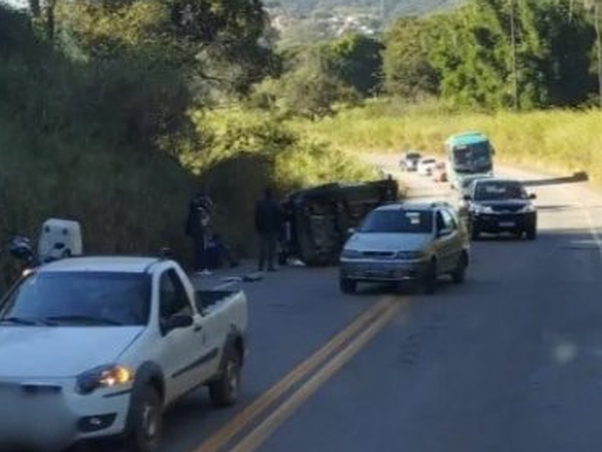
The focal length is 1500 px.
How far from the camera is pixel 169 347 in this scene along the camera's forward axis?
11.7 m

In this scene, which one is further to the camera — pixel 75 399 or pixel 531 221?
pixel 531 221

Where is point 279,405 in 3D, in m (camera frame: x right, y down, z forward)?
(-0.20, 1.65, 13.69)

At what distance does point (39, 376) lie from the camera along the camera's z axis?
10.4 meters

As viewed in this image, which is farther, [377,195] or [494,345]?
[377,195]

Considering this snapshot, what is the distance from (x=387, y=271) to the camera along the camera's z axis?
2532 cm

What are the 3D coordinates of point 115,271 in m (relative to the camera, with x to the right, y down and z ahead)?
(-1.50, 0.37, 12.08)

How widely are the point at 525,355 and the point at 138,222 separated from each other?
12.8 meters

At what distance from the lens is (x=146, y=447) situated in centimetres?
1097

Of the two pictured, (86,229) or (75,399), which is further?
(86,229)

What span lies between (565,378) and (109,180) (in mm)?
14678

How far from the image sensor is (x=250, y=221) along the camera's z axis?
121 feet

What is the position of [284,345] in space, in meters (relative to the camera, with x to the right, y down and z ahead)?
(-0.21, 1.48, 18.48)

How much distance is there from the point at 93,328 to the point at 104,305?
0.42 metres

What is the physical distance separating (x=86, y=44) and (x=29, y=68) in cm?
678

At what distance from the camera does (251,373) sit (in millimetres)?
15911

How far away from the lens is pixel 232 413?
13160 millimetres

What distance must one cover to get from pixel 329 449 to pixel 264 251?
20001mm

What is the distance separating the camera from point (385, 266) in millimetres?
25352

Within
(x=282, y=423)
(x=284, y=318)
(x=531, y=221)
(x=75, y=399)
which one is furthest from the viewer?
(x=531, y=221)

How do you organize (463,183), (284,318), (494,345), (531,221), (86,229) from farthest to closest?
(463,183), (531,221), (86,229), (284,318), (494,345)

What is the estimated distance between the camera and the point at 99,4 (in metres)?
40.0

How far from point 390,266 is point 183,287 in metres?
13.0
